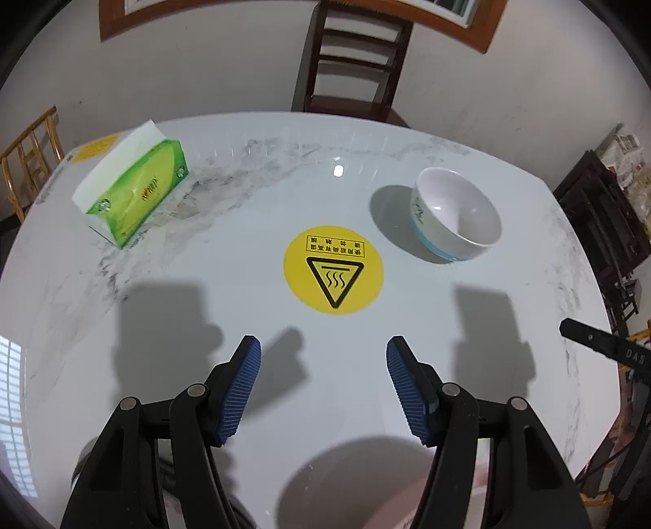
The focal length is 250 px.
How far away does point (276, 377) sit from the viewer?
18.4cm

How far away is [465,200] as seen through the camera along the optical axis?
0.883ft

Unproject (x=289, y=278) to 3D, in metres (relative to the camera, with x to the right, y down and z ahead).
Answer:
(-0.031, 0.002, 0.226)

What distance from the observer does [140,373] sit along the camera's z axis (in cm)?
16.1

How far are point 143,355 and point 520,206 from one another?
0.62m

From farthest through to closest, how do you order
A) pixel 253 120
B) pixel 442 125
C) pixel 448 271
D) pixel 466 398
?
pixel 442 125, pixel 253 120, pixel 448 271, pixel 466 398

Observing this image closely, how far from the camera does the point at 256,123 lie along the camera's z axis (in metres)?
0.35

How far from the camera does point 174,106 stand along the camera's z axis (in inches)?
26.48

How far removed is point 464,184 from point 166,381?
0.38 metres

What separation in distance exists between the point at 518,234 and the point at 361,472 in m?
0.41

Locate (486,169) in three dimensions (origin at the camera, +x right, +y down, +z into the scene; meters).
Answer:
(0.339, -0.224, 0.409)

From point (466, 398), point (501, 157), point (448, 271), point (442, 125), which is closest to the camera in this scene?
point (466, 398)

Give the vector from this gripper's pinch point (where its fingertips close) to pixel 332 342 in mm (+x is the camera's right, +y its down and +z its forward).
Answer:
(7, 20, 74)

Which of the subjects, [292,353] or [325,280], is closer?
[292,353]

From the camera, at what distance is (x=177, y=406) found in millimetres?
62

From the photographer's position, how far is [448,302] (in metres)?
0.24

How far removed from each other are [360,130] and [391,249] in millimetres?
251

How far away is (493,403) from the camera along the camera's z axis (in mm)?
66

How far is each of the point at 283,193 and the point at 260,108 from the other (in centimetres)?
77.7

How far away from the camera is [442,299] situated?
24.1 cm

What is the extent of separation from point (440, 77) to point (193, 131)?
953 mm

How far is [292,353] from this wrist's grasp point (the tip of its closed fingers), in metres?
0.07

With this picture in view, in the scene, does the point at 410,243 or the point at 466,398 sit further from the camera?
the point at 410,243

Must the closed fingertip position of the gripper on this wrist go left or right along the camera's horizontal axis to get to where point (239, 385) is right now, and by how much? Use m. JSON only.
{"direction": "left", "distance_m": 0.032}

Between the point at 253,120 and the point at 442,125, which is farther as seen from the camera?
the point at 442,125

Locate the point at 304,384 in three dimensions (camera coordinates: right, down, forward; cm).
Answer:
(-1.6, 8.5, 18.4)

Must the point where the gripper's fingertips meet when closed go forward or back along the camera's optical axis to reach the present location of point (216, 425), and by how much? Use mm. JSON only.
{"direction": "back", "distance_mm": 69}
